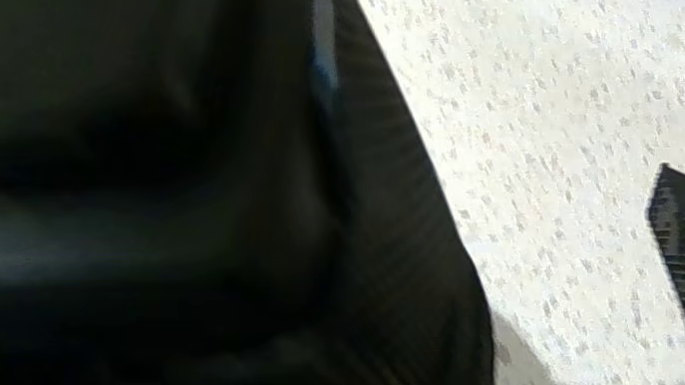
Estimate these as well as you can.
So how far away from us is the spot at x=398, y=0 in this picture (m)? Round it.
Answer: 0.31
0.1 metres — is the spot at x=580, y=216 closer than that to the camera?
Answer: no
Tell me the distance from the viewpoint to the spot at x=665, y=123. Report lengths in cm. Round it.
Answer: 25
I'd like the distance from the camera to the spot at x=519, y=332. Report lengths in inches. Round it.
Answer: 8
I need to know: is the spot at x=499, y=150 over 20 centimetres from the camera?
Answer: yes
